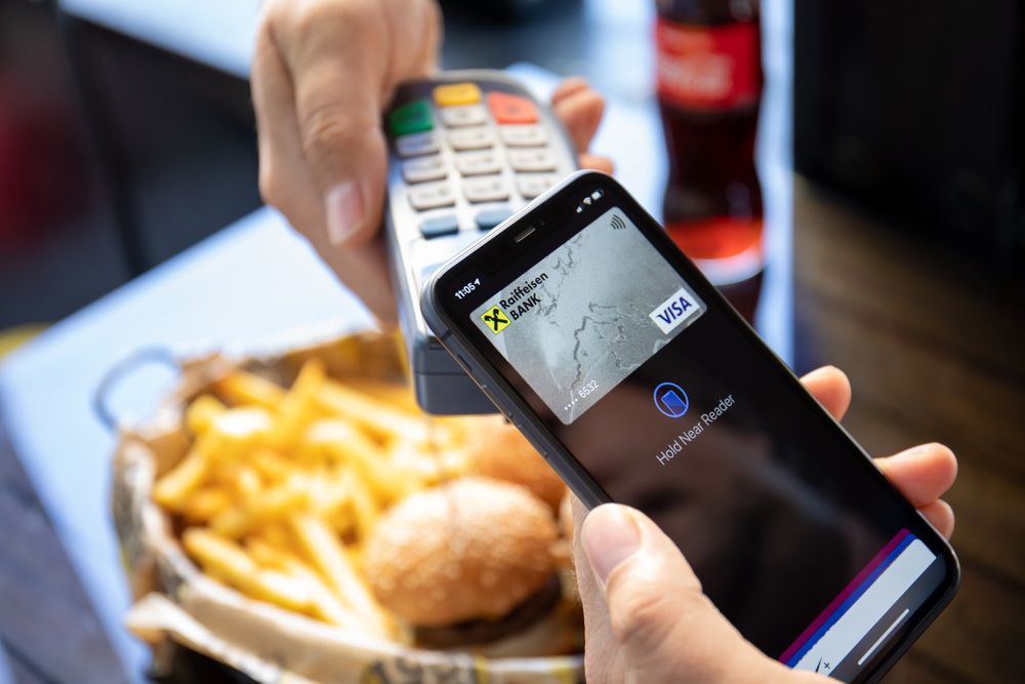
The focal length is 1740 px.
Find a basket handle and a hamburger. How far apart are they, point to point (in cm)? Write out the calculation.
Basket handle: at (124, 373), depth ≈ 101.9 cm
Hamburger: at (473, 569), depth ≈ 80.5 cm
Difference across the image ≈ 22.7 cm
Depth difference = 101.9 - 80.5 = 21.4 cm
Distance = √(difference across the image² + depth difference²) = √(22.7² + 21.4²) = 31.2 cm
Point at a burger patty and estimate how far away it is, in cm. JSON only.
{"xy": [492, 626], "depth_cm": 81.7}
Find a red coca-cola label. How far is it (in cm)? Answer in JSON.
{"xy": [708, 65], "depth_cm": 91.7}
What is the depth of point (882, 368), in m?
0.93
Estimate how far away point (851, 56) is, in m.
0.99
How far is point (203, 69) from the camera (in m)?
1.32
